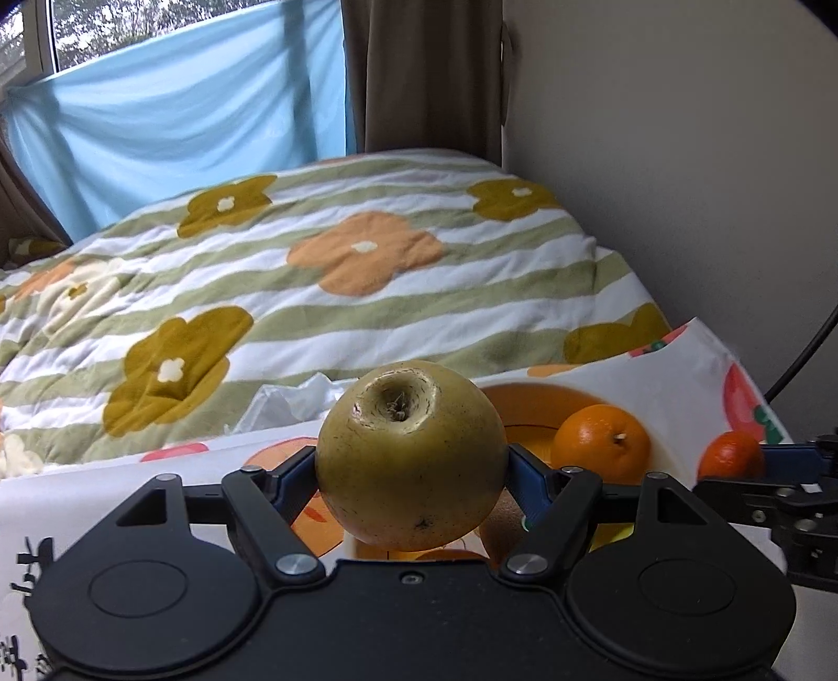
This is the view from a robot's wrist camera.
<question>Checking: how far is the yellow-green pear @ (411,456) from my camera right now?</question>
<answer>Approx. 10.9 cm.</answer>
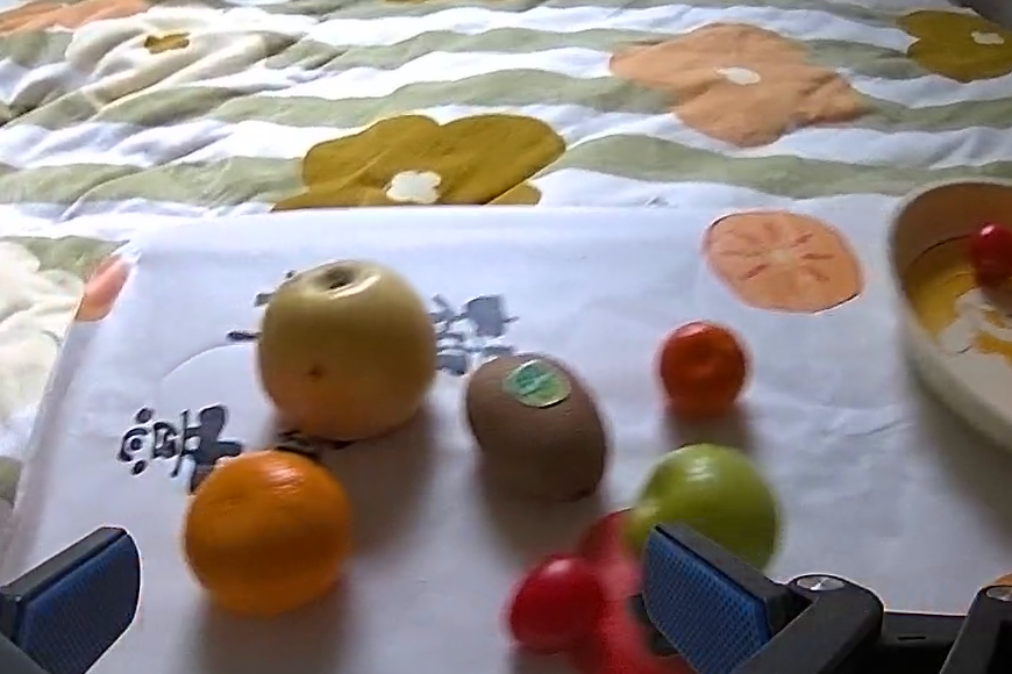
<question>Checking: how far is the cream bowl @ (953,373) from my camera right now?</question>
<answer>Approx. 29.6 cm.</answer>
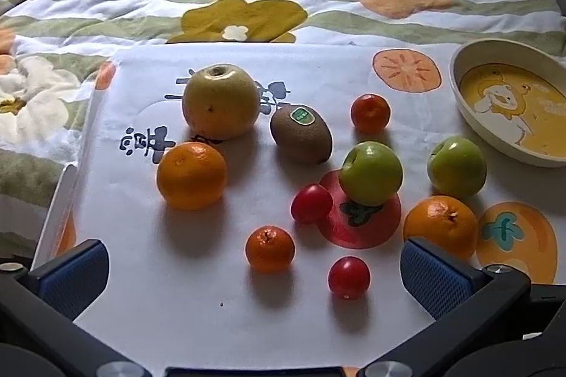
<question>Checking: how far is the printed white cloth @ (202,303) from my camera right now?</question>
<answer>Approx. 32.6 cm.</answer>
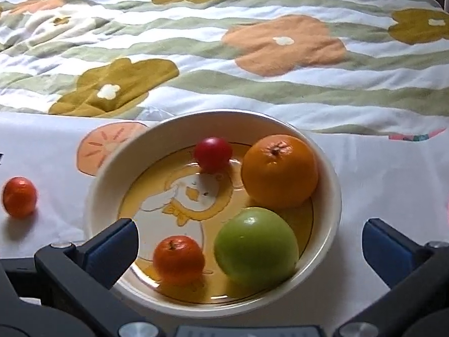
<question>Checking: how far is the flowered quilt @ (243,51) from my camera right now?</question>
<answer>Approx. 84.0 cm.</answer>
